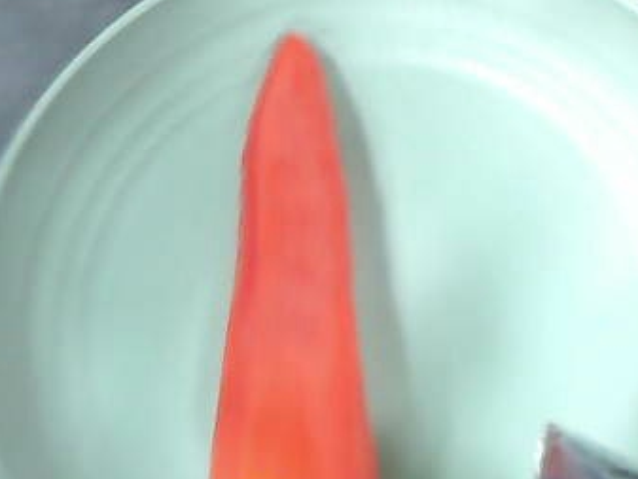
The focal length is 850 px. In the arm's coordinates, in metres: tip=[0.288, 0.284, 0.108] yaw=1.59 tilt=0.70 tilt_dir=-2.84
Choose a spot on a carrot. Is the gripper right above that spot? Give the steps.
Carrot: at (292, 341)
Where the gripper would land: (300, 472)
Error right in the picture ≈ -0.001 m
Error up in the picture ≈ 0.029 m
Picture right, in the arm's axes = (cos(yaw), sin(yaw)) = (cos(1.59), sin(1.59)) = (-0.019, 1.000)
Picture up, in the arm's axes = (-sin(yaw), cos(yaw)) = (-1.000, -0.019)
Move = error right × picture right + error up × picture up = -0.001 × (-0.019, 1.000) + 0.029 × (-1.000, -0.019) = (-0.029, -0.002) m
Goal = tip + move = (0.288, 0.284) + (-0.029, -0.002) = (0.259, 0.282) m
Distance to move = √((-0.029)² + (-0.002)²) = 0.029 m
Lined up (within 0.02 m)? 0.029 ≥ 0.02, so no
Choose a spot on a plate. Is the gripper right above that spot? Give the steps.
Plate: at (576, 211)
Where the gripper would land: (300, 472)
Error right in the picture ≈ 0.065 m
Error up in the picture ≈ 0.065 m
Picture right, in the arm's axes = (cos(yaw), sin(yaw)) = (cos(1.59), sin(1.59)) = (-0.019, 1.000)
Picture up, in the arm's axes = (-sin(yaw), cos(yaw)) = (-1.000, -0.019)
Move = error right × picture right + error up × picture up = 0.065 × (-0.019, 1.000) + 0.065 × (-1.000, -0.019) = (-0.066, 0.064) m
Goal = tip + move = (0.288, 0.284) + (-0.066, 0.064) = (0.222, 0.348) m
Distance to move = √((-0.066)² + 0.064²) = 0.092 m
Lined up (within 0.02 m)? 0.092 ≥ 0.02, so no
